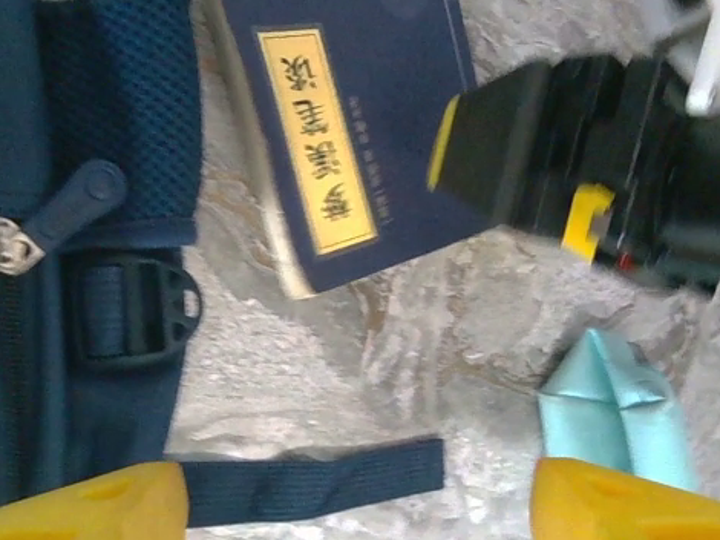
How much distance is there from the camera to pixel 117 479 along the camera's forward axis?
0.083 m

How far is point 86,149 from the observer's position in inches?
6.57

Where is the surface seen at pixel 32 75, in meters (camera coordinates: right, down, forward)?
(-0.086, -0.051, 0.155)

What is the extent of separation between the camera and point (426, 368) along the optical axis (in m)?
0.288

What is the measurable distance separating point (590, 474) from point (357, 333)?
0.622 feet

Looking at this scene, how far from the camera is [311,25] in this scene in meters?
0.248

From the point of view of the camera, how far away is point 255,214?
0.809ft

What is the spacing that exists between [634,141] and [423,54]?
12.2 cm

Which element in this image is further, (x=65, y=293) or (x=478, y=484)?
(x=478, y=484)

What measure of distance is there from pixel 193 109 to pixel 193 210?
0.095ft

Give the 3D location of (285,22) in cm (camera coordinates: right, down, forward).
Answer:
(-3.0, -10.1, 24.3)

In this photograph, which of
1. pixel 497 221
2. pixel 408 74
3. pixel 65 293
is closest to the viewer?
pixel 65 293

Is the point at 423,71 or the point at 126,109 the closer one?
the point at 126,109

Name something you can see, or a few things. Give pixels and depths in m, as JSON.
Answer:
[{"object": "black buckle", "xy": [134, 307], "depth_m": 0.167}]

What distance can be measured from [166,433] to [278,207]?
10.0 cm

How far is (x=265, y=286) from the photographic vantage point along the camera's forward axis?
0.247m

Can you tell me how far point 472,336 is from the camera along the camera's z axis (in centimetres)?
30.4

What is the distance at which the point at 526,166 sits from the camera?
0.674ft
